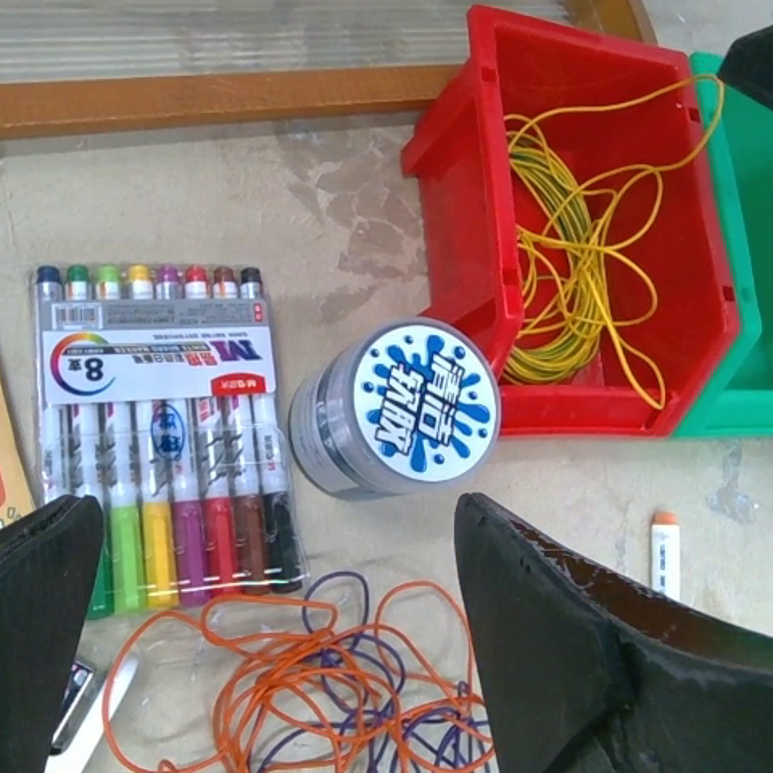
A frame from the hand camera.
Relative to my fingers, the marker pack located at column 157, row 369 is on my left.
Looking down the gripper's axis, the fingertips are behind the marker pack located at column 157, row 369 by 115mm.
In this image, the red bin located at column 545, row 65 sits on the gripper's right.
